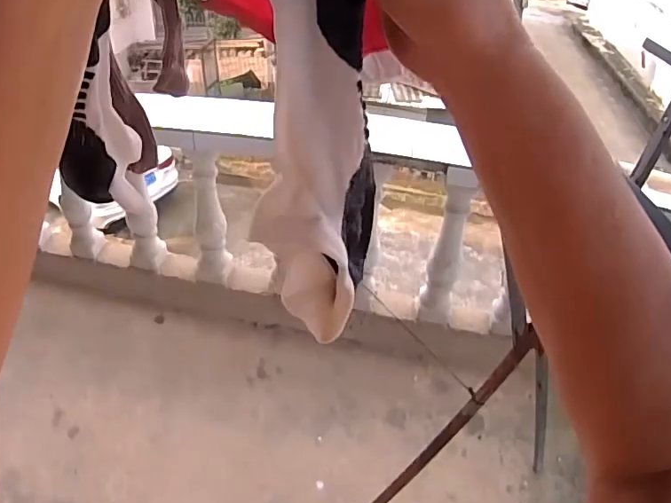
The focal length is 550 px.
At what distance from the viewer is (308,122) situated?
24.7 cm

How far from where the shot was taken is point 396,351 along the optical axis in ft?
6.078

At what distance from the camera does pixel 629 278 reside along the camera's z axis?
0.211 m

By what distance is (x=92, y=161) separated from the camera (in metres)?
0.339
